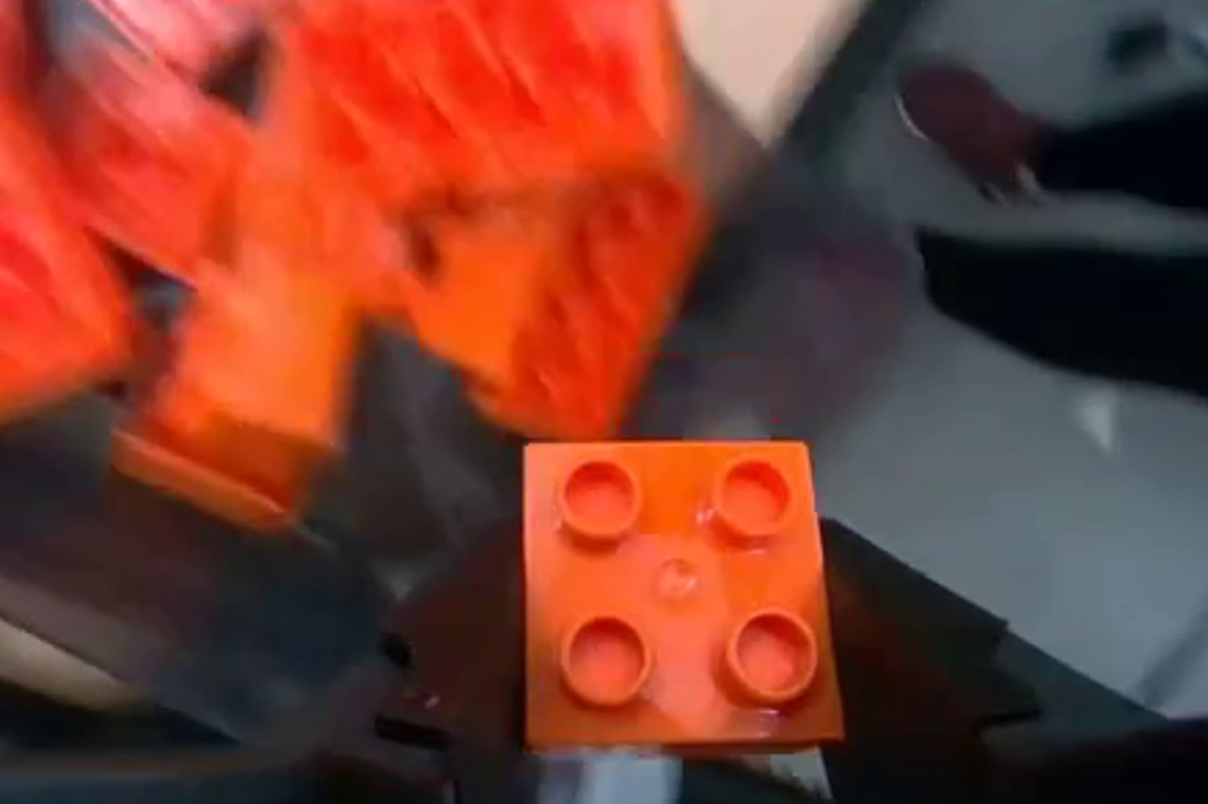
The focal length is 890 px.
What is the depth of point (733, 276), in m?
0.225
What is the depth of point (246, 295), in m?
0.152
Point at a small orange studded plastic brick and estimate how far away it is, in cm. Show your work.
Pixel: (675, 565)
Endpoints: (683, 444), (683, 747)
Span in the image = 747 - 444 = 303 px
True span ~ 3.0 cm
Depth = focal length * true span / span in the image = 890 * 3.0 / 303 = 8.8 cm
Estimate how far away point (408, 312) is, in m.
0.168
